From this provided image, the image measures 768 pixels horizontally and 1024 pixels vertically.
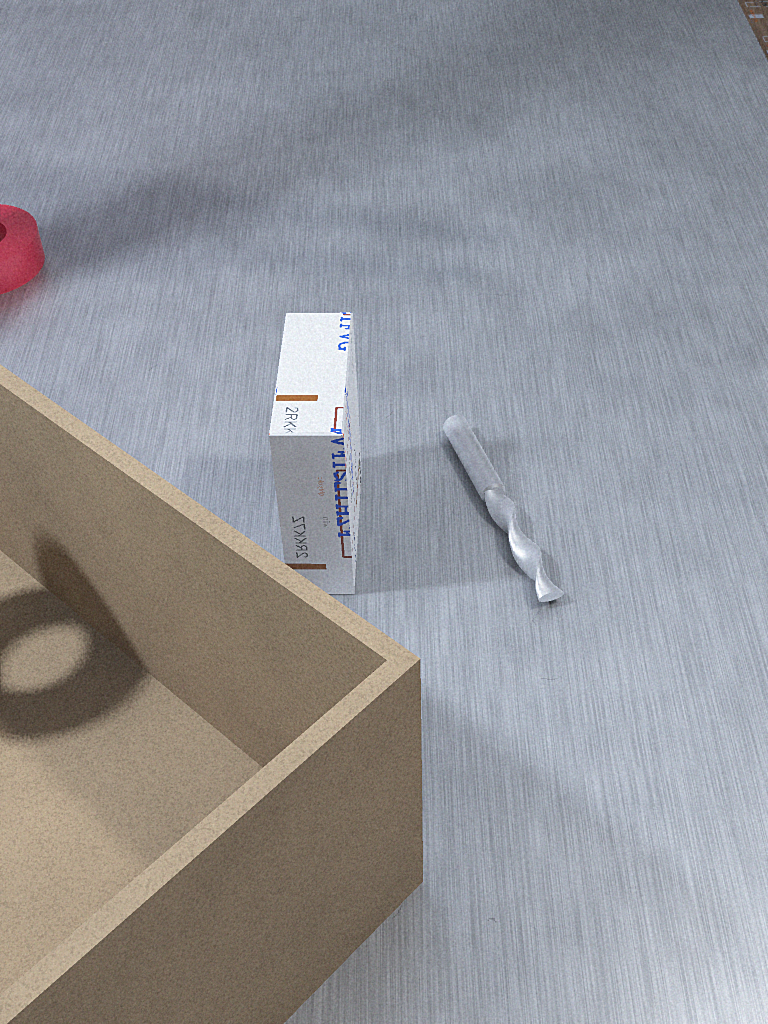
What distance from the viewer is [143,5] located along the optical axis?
3.099ft

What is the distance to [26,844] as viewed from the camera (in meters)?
0.44

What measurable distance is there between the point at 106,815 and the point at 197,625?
0.08 m

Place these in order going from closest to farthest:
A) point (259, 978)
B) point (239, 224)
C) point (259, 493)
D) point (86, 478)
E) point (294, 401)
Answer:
point (259, 978) → point (86, 478) → point (294, 401) → point (259, 493) → point (239, 224)

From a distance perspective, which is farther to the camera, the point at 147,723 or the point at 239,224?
the point at 239,224

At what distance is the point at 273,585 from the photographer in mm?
365

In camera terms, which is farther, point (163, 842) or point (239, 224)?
point (239, 224)

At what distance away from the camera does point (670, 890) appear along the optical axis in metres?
0.42

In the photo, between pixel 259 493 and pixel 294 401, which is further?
pixel 259 493

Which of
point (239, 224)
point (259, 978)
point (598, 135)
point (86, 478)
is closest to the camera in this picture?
point (259, 978)

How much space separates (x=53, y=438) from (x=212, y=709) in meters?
0.11

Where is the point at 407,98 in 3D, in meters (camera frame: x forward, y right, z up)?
(0.827, 0.015, 0.272)

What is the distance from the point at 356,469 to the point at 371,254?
207mm

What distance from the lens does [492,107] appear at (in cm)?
81.4

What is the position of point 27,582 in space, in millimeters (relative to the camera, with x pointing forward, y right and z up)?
(524, -149, -29)

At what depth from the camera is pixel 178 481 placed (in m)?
0.57

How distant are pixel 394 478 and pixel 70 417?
186 mm

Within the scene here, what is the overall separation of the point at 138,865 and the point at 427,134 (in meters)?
0.52

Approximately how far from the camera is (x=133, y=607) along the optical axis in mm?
459

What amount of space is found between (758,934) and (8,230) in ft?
1.71

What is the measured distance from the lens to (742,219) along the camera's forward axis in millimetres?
711

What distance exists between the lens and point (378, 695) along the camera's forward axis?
332 millimetres

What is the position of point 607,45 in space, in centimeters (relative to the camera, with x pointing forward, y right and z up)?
(87.4, 15.6, 32.5)
